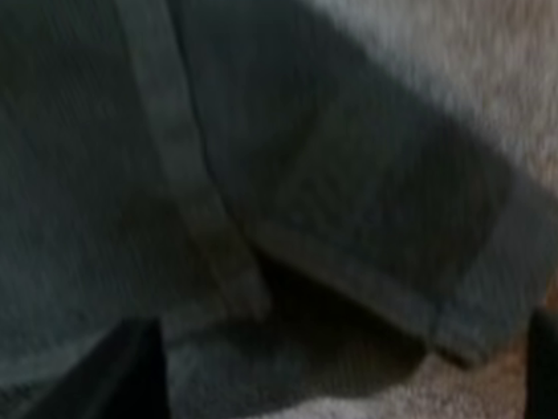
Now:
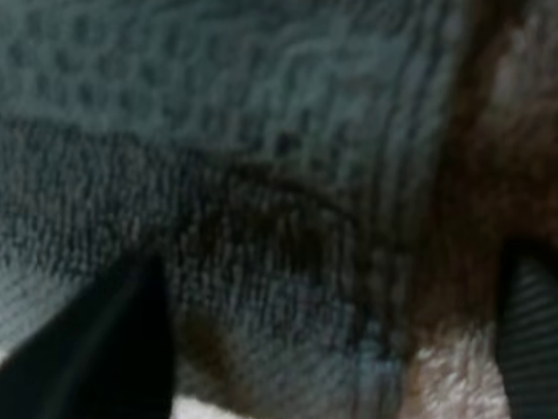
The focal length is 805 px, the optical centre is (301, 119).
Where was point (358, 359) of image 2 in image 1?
out of view
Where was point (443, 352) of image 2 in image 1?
out of view
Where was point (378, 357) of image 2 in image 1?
out of view
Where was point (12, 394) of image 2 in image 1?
on the gripper
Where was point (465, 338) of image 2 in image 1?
out of view
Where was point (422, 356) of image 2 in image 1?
out of view
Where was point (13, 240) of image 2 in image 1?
out of view
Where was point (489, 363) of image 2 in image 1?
out of view
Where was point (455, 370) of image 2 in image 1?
out of view
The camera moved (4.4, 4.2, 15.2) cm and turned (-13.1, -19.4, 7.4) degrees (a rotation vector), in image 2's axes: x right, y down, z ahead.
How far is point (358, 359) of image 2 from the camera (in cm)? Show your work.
Match in image 1: out of view, so can't triangulate
Depth ≈ 13.0 cm
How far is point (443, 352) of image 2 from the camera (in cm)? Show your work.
Match in image 1: out of view, so can't triangulate
Depth ≈ 13.0 cm
